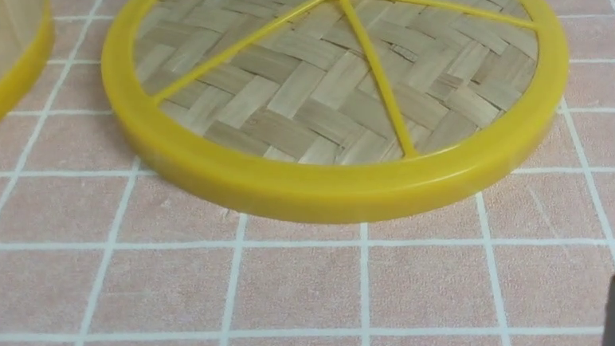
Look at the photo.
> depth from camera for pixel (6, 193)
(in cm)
Roughly 31.1 cm.
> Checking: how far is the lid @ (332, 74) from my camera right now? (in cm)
Close to 31.5 cm.
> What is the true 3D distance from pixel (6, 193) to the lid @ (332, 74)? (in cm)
I'd say 14.5 cm.
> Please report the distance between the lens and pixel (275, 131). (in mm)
Roughly 297 mm from the viewpoint.
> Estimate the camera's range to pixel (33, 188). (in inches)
Close to 12.3 in.
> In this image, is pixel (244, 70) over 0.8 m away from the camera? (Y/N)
N
